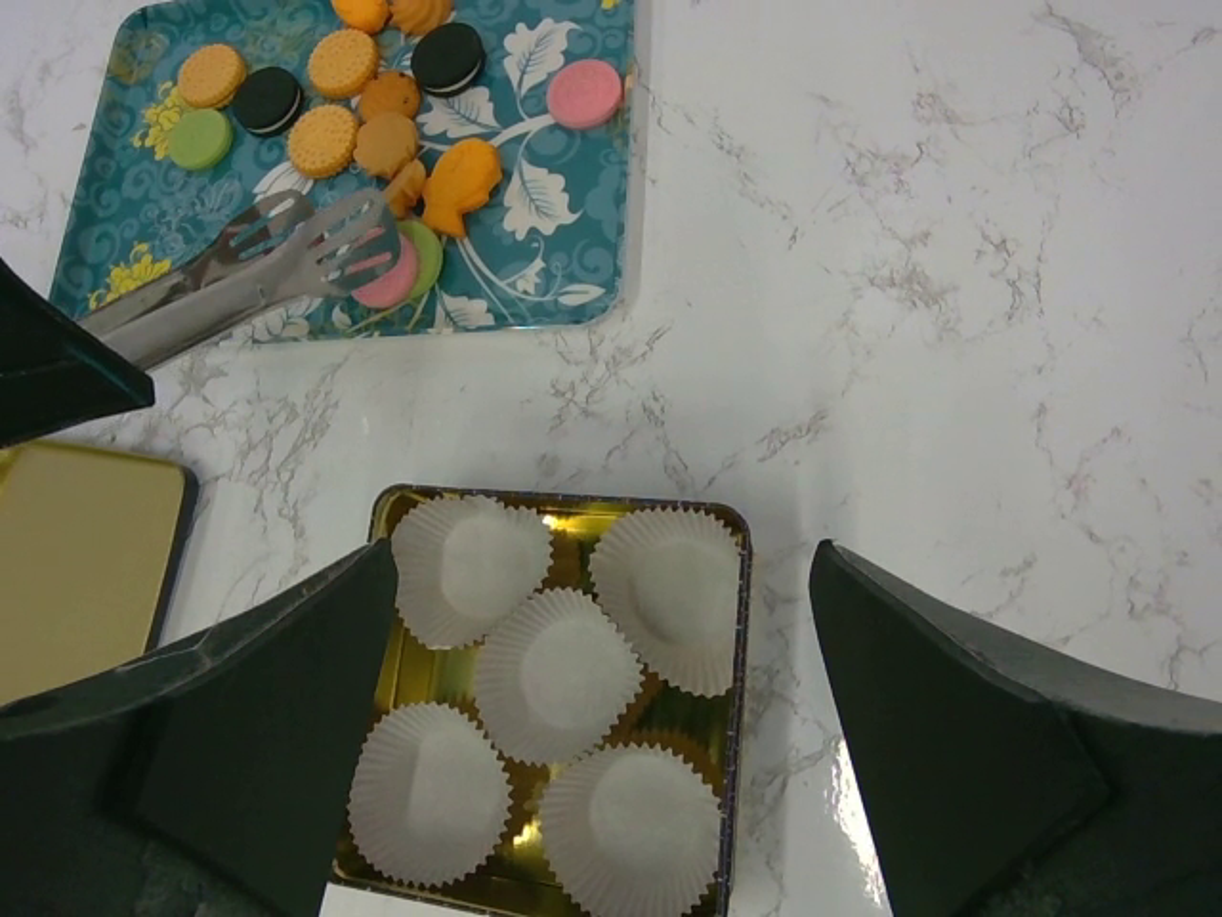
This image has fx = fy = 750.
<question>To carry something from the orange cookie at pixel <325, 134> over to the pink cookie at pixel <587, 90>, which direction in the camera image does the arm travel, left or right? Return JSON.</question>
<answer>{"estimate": "right"}</answer>
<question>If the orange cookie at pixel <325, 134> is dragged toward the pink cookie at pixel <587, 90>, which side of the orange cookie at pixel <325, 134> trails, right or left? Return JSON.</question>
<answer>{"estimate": "left"}</answer>
